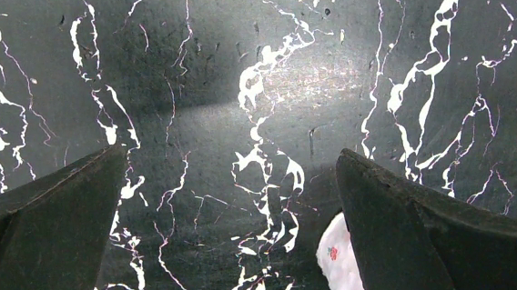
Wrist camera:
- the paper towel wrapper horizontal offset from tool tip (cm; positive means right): 7.6
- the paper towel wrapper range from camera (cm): 25.8
